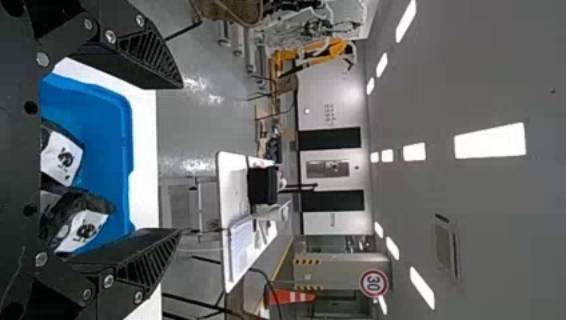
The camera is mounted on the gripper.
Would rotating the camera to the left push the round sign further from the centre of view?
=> yes
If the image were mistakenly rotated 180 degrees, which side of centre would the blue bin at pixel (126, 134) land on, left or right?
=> right
